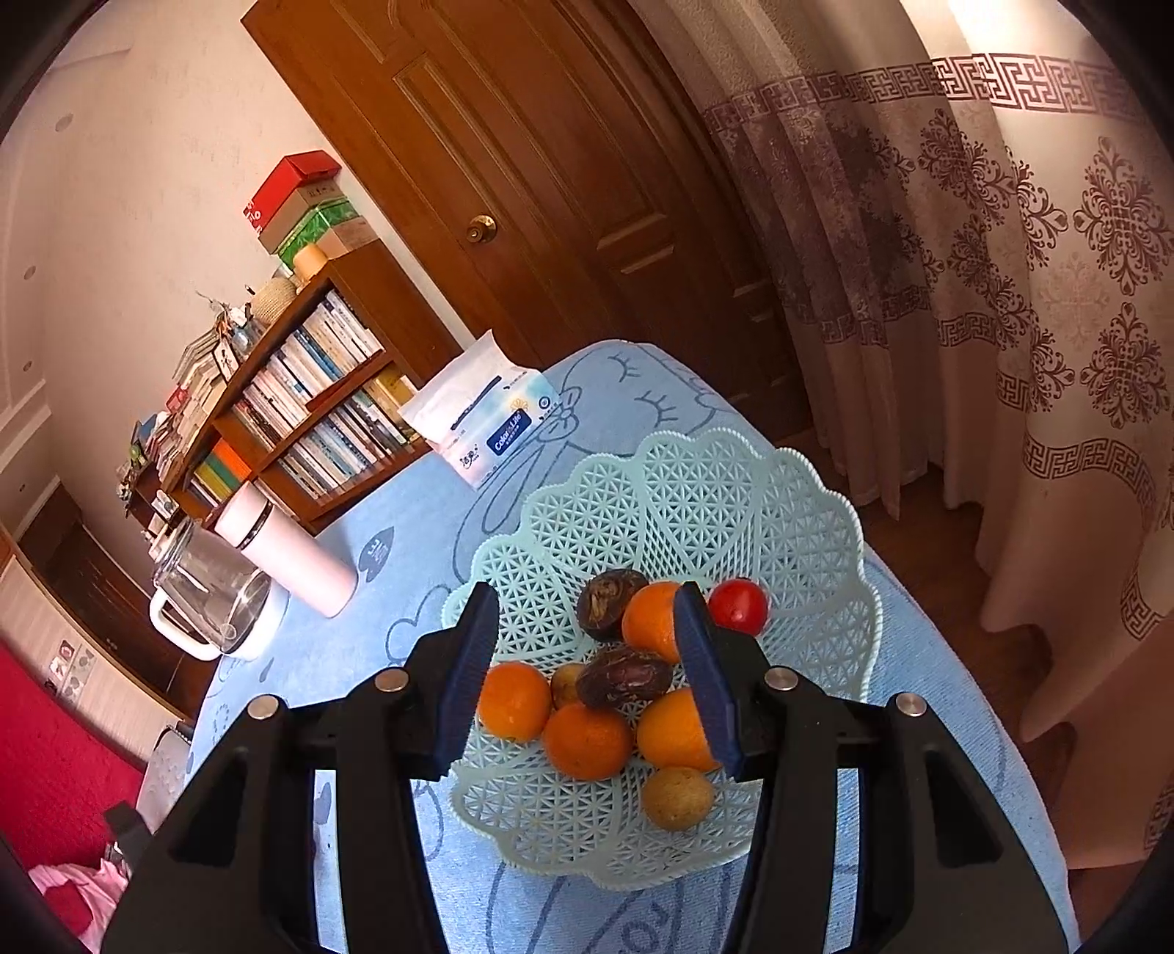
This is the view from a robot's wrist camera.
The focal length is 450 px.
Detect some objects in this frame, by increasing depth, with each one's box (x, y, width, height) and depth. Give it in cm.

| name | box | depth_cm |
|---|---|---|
| orange fruit | [636, 688, 83, 84] | 14.7 |
| dark purple fruit | [576, 644, 96, 65] | 16.0 |
| orange fruit | [542, 702, 91, 79] | 16.3 |
| red tomato | [707, 578, 61, 59] | 18.1 |
| orange fruit | [621, 581, 59, 84] | 18.7 |
| orange fruit | [477, 662, 75, 81] | 18.7 |
| dark purple fruit | [576, 568, 73, 74] | 22.0 |
| light blue plastic basket | [442, 429, 439, 461] | 23.1 |
| pink thermos bottle | [214, 482, 144, 135] | 35.6 |
| white tissue pack | [401, 331, 158, 157] | 42.7 |
| glass electric kettle | [150, 519, 138, 142] | 43.5 |
| red cardboard box | [244, 150, 96, 85] | 71.7 |
| book | [304, 305, 54, 71] | 98.8 |
| wooden bookshelf | [161, 241, 299, 291] | 102.2 |
| book | [321, 295, 52, 68] | 102.8 |
| book | [280, 333, 52, 62] | 104.4 |
| book | [212, 438, 39, 44] | 135.8 |

